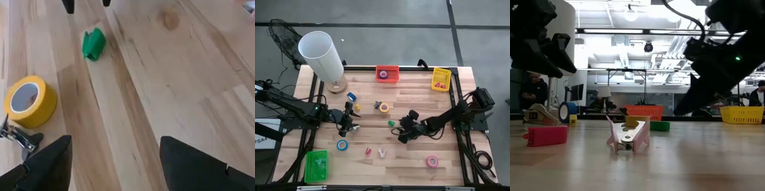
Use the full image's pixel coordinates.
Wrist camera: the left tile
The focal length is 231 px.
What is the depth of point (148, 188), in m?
0.197
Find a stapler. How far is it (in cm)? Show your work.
Location: (93, 43)
Endpoints: (82, 41), (104, 46)
Size in the image = sqrt((104 - 82)**2 + (46 - 41)**2) = 23 px
True size ~ 2.8 cm
Distance from the camera = focal length * true size / size in the image = 231 * 2.8 / 23 = 28.1 cm
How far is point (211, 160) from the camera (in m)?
0.079
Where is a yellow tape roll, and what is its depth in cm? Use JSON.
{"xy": [31, 101], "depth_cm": 27.1}
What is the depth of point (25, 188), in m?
0.061
